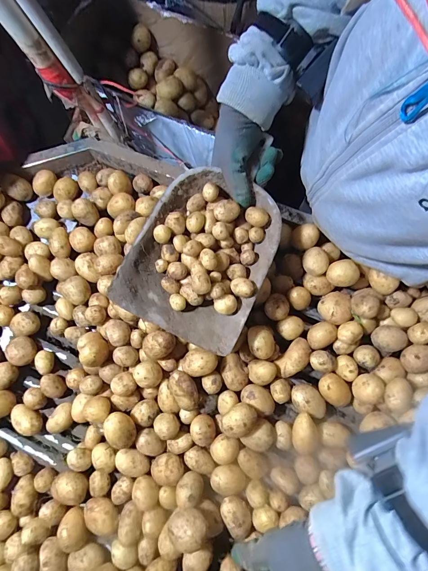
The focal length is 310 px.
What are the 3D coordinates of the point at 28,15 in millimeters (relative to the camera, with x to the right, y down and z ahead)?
(-229, -334, 388)

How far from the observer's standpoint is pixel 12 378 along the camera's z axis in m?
0.529

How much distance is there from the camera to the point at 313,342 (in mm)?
500

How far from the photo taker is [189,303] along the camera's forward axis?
1.472ft

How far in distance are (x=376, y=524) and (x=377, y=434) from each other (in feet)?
0.316

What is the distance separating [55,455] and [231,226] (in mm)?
474

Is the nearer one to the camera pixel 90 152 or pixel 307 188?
pixel 307 188

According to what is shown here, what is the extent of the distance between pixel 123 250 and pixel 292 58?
1.278 feet

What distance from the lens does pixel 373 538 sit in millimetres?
288

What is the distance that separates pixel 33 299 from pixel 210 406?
1.192 ft

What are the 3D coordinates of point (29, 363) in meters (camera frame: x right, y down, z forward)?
(-0.317, 0.134, 0.540)

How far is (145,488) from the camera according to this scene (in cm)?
46.8

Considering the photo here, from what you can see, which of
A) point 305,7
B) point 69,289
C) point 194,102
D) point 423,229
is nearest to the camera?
point 423,229

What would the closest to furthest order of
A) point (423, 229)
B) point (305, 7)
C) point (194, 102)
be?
point (423, 229)
point (305, 7)
point (194, 102)

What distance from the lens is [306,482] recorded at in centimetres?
46.1

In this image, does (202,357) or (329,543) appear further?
(202,357)

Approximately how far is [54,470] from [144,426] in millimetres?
168

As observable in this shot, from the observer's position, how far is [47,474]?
1.624 feet

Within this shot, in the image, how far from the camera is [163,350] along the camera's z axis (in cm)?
47.2

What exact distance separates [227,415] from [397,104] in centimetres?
41.1

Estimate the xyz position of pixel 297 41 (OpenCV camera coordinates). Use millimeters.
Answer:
(102, -296, 381)

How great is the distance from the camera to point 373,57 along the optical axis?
245 millimetres
